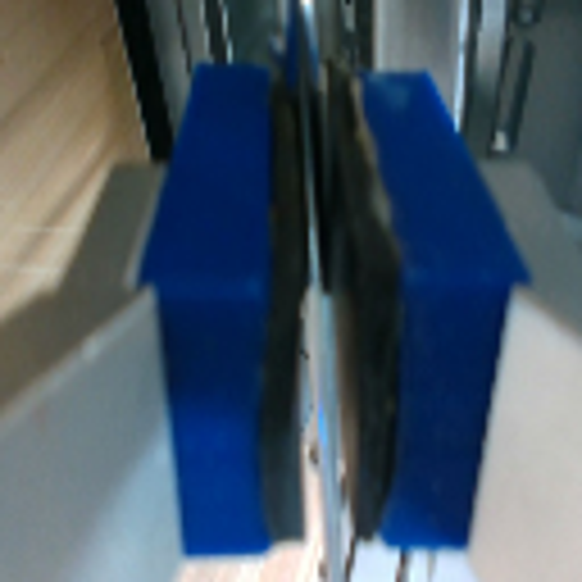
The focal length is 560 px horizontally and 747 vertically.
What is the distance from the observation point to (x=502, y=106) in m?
0.260

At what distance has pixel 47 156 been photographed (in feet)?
0.567

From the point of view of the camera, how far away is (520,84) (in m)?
0.267

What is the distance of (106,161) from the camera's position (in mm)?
196

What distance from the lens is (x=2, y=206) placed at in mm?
160

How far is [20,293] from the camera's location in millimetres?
169

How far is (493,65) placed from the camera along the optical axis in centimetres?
24.6

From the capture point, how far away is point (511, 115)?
25.9cm
